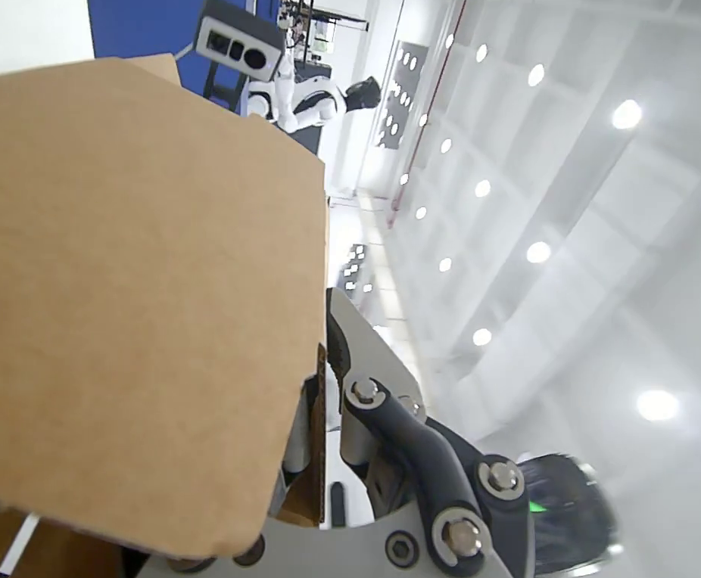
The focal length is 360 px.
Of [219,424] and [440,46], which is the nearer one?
[219,424]

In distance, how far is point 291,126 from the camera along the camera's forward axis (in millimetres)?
2222

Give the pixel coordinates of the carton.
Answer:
(79, 296)

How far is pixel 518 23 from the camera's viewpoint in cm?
628.4

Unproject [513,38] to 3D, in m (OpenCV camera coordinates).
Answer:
(2.830, -4.337, 6.354)

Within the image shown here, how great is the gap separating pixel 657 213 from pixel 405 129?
5.668 m

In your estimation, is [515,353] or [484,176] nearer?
[515,353]

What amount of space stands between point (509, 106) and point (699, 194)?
11.793 ft

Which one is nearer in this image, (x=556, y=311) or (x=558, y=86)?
(x=556, y=311)

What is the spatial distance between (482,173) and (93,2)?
639.9 cm

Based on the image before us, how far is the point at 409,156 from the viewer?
8613 mm

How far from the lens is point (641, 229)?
3967 millimetres

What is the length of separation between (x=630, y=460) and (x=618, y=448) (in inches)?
5.98

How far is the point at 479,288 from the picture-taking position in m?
6.192

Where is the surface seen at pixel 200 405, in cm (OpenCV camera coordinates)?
(-2.9, 2.2, 6.7)

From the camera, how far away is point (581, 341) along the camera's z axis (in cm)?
450.3

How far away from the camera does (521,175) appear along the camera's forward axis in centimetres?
580.0

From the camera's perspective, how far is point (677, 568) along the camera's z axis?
9.873ft
